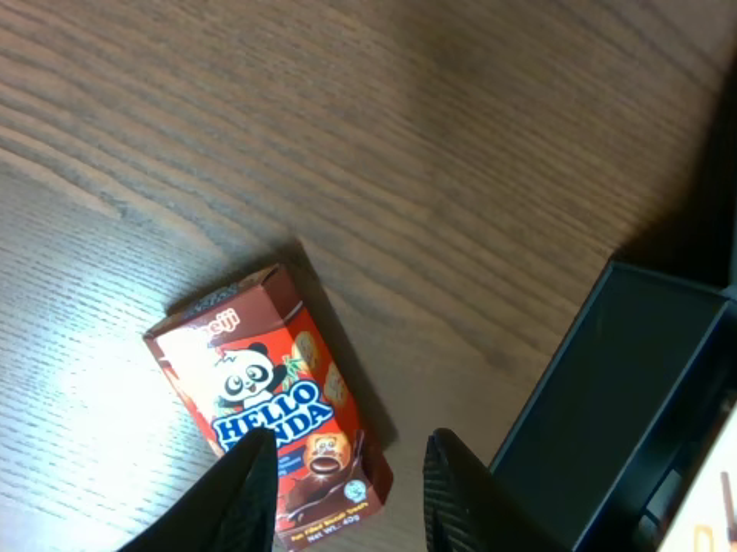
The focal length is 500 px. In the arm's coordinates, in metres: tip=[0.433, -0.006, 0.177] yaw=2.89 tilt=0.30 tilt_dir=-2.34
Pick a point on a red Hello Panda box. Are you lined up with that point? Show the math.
Red Hello Panda box: at (240, 350)
Where the gripper would land: (296, 281)
Offset right in the image ≈ -0.027 m
Offset up in the image ≈ -0.030 m
Image right, in the arm's axes = (cos(yaw), sin(yaw)) = (cos(2.89), sin(2.89)) = (-0.969, 0.249)
Image up, in the arm's axes = (-sin(yaw), cos(yaw)) = (-0.249, -0.969)
Move = offset right · image right + offset up · image up = -0.027 · (-0.969, 0.249) + (-0.030) · (-0.249, -0.969) = (0.034, 0.022) m
Goal = tip + move = (0.433, -0.006) + (0.034, 0.022) = (0.467, 0.016) m
Distance to move = √(0.034² + 0.022²) = 0.040 m
Lined up (within 0.02 m)? 0.040 ≥ 0.02, so no
